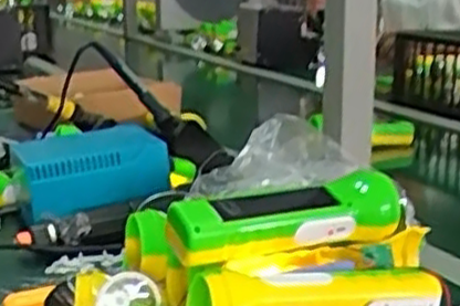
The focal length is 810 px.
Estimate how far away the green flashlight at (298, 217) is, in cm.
54.3
